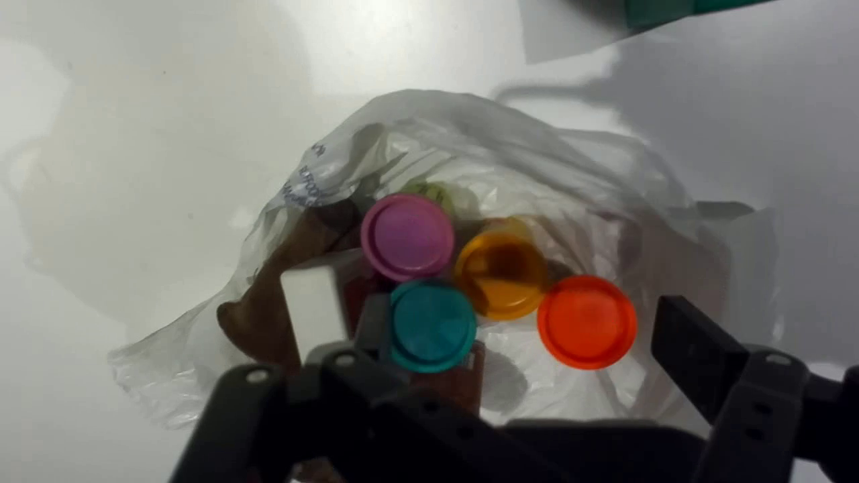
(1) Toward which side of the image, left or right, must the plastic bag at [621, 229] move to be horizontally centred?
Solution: left
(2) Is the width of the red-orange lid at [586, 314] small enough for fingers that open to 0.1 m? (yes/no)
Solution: yes
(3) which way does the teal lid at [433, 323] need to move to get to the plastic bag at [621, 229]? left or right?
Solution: right
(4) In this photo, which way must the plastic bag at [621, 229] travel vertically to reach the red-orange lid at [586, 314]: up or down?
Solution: down
